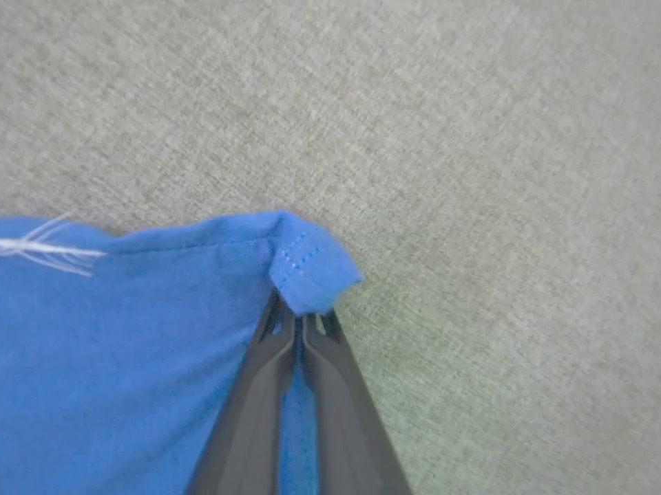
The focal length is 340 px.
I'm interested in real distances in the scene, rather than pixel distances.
Q1. Please estimate how far pixel (317,35) lies from pixel (135,129).
A1. 5.7 cm.

Q2. So how far is pixel (129,130) from pixel (549,62)?
A2. 13.0 cm.

Q3. how far apart pixel (168,85) and pixel (648,31)
A3. 16.5 cm.

Q4. How far off is pixel (317,35) from whoever took this picture?
A4. 10.1 cm.

